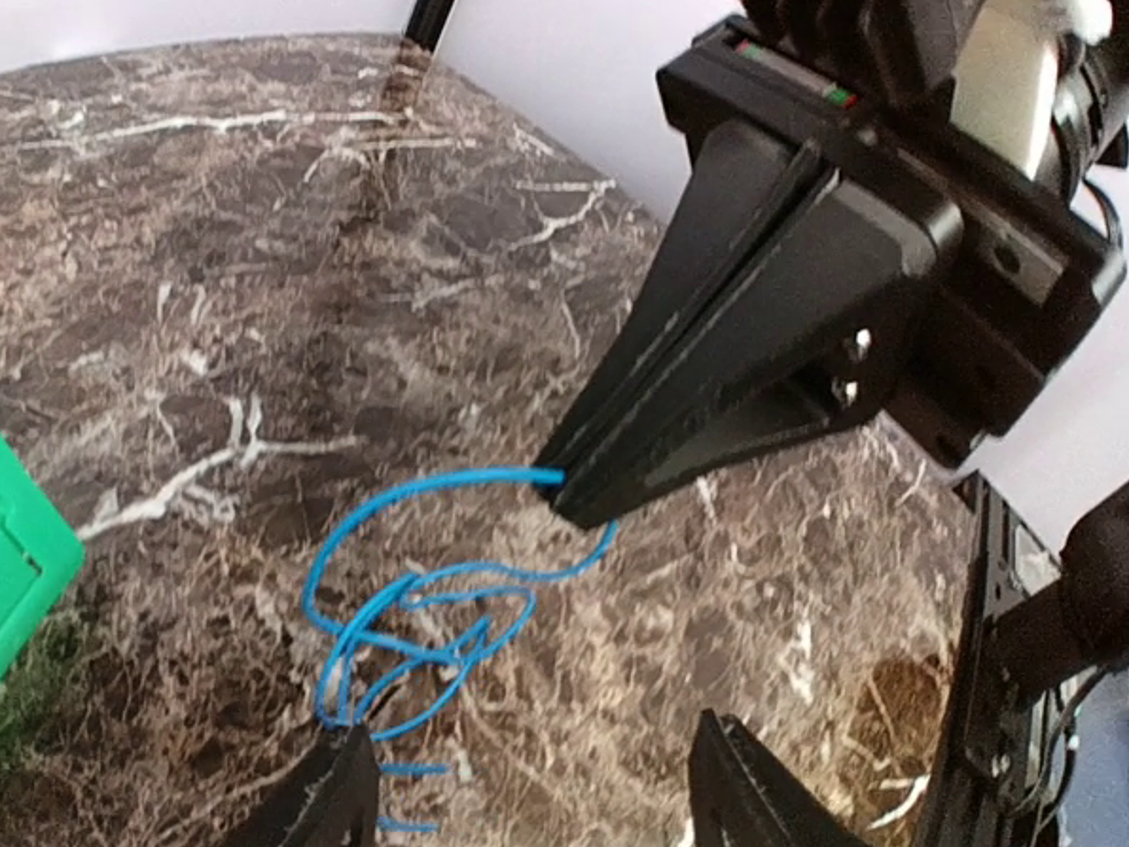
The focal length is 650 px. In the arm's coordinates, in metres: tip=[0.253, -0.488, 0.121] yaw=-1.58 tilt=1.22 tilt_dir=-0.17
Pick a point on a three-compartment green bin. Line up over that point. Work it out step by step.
Three-compartment green bin: at (8, 554)
Where the gripper would land: (387, 825)
Error right in the image ≈ -0.119 m
Error up in the image ≈ 0.039 m
Image right, in the arm's axes = (cos(yaw), sin(yaw)) = (cos(-1.58), sin(-1.58)) = (-0.009, -1.000)
Image up, in the arm's axes = (-sin(yaw), cos(yaw)) = (1.000, -0.009)
Move = error right × image right + error up × image up = -0.119 × (-0.009, -1.000) + 0.039 × (1.000, -0.009) = (0.040, 0.119) m
Target = tip + move = (0.253, -0.488) + (0.040, 0.119) = (0.293, -0.369) m
Distance to move = √(0.040² + 0.119²) = 0.126 m
Already lined up (within 0.02 m)? 0.126 ≥ 0.02, so no
